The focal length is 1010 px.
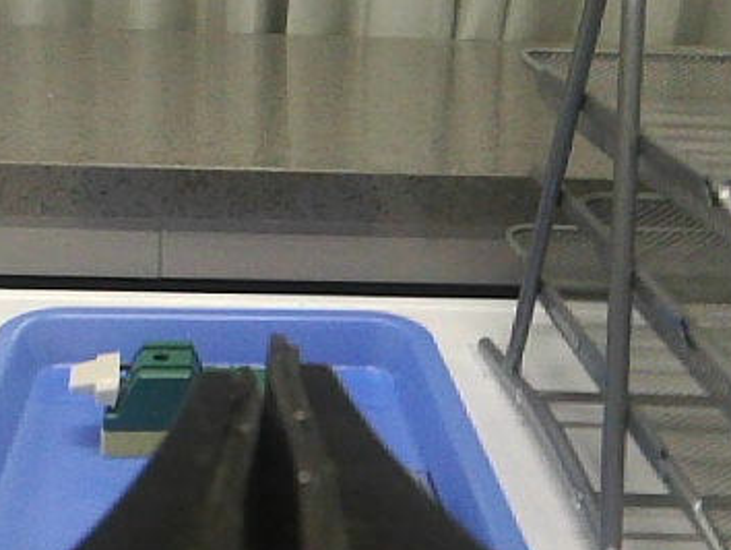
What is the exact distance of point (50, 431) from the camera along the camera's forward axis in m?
0.545

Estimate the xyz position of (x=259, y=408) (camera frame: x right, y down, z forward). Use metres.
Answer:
(-0.012, 0.015, 0.114)

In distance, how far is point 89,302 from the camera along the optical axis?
27.79 inches

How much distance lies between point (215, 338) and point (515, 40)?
798 millimetres

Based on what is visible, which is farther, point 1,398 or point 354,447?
point 1,398

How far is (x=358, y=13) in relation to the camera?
50.20 inches

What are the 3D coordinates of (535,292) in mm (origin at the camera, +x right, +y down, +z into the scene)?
(100, 10, 617)

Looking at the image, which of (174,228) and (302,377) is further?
(174,228)

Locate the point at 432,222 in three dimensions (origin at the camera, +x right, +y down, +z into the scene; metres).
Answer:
(0.049, -0.039, 0.746)

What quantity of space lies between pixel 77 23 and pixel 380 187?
0.684m

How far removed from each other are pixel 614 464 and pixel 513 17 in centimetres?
91.7

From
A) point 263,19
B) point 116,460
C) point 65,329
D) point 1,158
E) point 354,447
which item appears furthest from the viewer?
point 263,19

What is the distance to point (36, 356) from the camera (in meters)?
0.602

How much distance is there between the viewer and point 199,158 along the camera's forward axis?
2.380 ft

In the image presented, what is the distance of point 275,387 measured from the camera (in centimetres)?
11.4

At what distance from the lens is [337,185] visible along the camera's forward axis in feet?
2.372

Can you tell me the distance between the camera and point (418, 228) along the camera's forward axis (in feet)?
2.452

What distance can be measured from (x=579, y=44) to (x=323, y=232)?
10.98 inches

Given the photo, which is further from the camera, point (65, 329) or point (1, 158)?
point (1, 158)

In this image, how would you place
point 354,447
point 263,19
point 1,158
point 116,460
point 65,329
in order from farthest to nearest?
point 263,19 → point 1,158 → point 65,329 → point 116,460 → point 354,447

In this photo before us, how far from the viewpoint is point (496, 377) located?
658 millimetres

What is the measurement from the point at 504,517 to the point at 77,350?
0.938ft

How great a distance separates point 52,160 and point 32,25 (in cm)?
58.3
